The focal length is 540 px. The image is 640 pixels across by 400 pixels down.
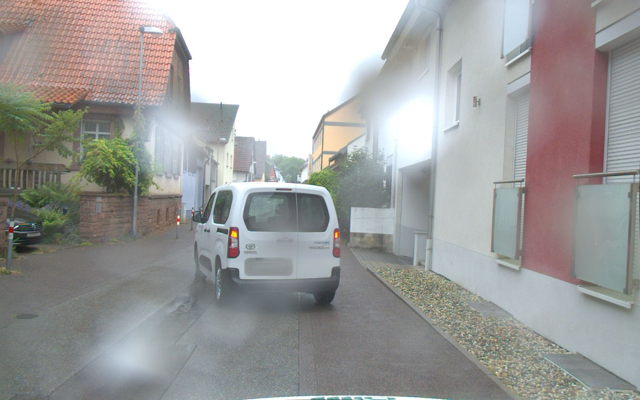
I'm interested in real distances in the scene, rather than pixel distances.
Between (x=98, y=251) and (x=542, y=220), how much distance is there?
10923mm

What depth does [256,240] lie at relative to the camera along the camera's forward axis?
7.32 metres

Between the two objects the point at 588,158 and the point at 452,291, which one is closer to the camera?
the point at 588,158

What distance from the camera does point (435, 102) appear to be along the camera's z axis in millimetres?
13093

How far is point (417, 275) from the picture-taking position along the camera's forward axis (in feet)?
38.2

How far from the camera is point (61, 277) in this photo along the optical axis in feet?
31.0

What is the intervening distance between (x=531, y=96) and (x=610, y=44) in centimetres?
240

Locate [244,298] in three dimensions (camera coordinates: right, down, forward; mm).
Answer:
(-1097, 1309, 7284)

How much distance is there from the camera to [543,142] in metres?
6.95

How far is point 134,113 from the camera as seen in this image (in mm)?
17942

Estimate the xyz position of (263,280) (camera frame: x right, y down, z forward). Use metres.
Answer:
(-0.84, 1.08, 7.35)

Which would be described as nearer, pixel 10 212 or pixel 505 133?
pixel 505 133

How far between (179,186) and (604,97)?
2268 cm

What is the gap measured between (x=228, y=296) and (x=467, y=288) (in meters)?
4.71

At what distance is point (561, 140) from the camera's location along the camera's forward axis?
6.44 meters

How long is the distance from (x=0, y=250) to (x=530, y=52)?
1057cm

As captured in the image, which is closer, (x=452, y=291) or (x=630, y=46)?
(x=630, y=46)

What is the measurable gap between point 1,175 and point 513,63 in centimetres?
1635

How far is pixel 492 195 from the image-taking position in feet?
29.0

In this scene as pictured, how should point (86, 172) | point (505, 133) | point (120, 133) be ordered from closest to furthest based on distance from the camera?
point (505, 133), point (86, 172), point (120, 133)

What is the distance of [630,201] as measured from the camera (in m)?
4.94

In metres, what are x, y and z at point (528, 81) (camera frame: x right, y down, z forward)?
(2.88, -1.56, 7.62)

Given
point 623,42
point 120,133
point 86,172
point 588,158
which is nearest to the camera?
point 623,42
